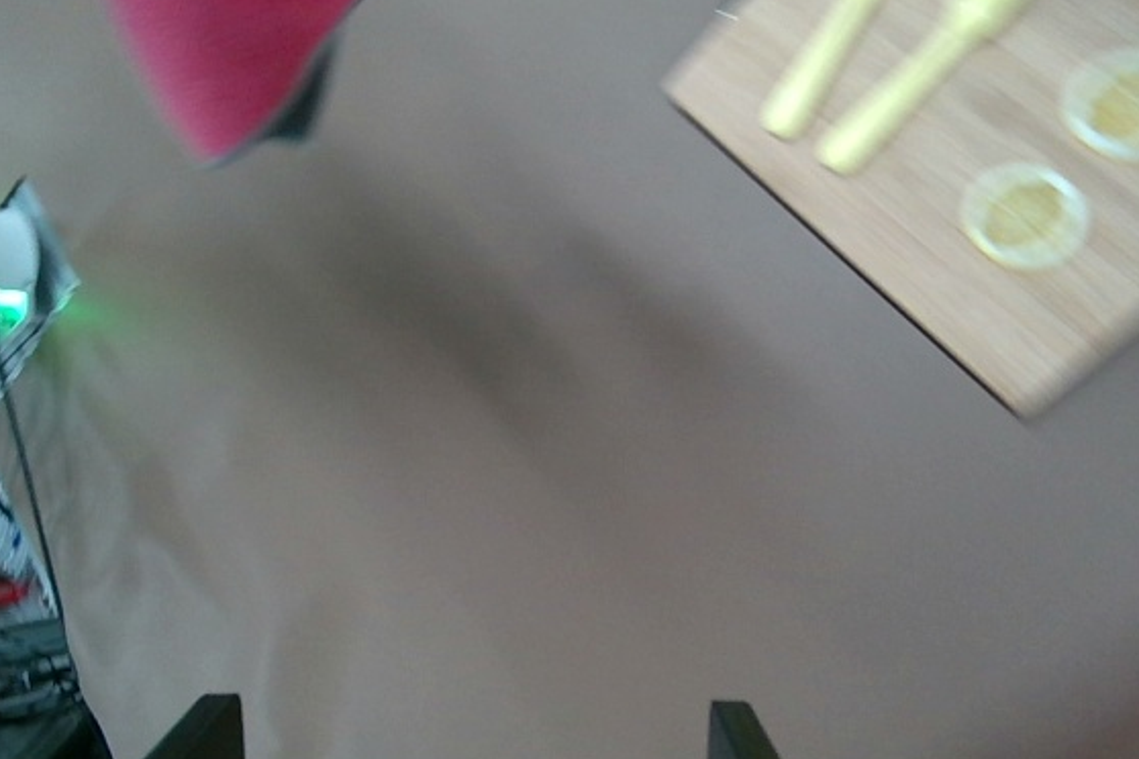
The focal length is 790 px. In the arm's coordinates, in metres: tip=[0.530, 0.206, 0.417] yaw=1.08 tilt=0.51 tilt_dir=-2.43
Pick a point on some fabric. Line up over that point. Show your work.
Fabric: pixel (229, 17)
Spot straight below the gripper: (802, 544)
Gap right in the image ≈ -0.158 m
Gap up in the image ≈ 0.235 m
Image right, in the arm's axes = (cos(yaw), sin(yaw)) = (cos(1.08), sin(1.08)) = (0.471, 0.882)
Image up, in the arm's axes = (-sin(yaw), cos(yaw)) = (-0.882, 0.471)
Move = gap right × image right + gap up × image up = -0.158 × (0.471, 0.882) + 0.235 × (-0.882, 0.471) = (-0.282, -0.029) m
New position = tip + move = (0.530, 0.206) + (-0.282, -0.029) = (0.248, 0.177) m
Length of the move = √((-0.282)² + (-0.029)²) = 0.283 m
Lined up already (within 0.02 m)? 0.283 ≥ 0.02, so no
